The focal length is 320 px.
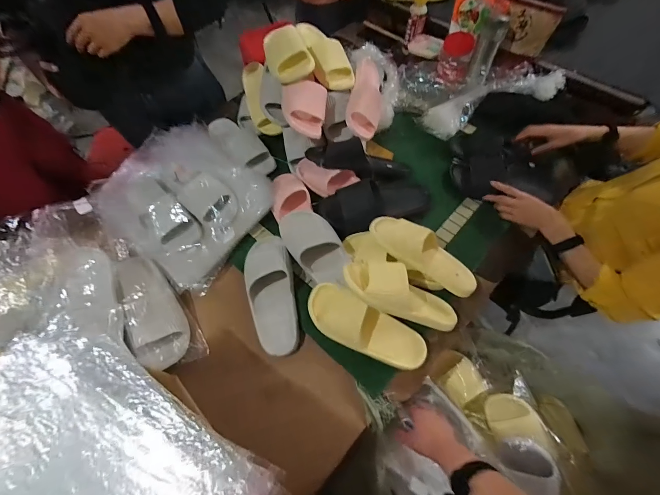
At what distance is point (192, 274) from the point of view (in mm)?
770

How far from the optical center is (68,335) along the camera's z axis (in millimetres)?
458

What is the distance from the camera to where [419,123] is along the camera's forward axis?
3.233 feet

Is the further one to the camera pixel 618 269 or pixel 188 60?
pixel 188 60

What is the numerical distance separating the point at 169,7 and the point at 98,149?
77.9 cm

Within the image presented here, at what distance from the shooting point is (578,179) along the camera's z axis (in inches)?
36.10

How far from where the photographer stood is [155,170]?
2.959 ft

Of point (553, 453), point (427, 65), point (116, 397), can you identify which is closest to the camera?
point (116, 397)

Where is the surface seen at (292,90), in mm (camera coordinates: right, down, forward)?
(-93, -392, 792)

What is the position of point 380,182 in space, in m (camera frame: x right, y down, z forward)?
(0.139, -0.180, 0.876)

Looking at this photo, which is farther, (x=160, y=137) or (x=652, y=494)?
(x=160, y=137)

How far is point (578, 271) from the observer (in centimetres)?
72.7

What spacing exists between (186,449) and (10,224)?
29.26 inches

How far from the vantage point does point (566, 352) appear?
4.487 ft

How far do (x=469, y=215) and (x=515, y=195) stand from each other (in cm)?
11.3

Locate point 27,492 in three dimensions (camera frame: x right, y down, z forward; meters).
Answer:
(-0.339, 0.274, 0.354)

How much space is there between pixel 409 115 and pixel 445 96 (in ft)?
0.429

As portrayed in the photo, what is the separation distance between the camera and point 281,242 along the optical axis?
2.480ft

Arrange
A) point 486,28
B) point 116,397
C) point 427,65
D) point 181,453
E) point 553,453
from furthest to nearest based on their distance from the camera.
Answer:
point 427,65
point 486,28
point 553,453
point 116,397
point 181,453

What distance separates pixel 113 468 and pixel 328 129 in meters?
0.814

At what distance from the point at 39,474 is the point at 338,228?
61.8 cm

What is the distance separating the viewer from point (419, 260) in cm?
66.1

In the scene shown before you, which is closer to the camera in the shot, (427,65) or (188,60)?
(188,60)
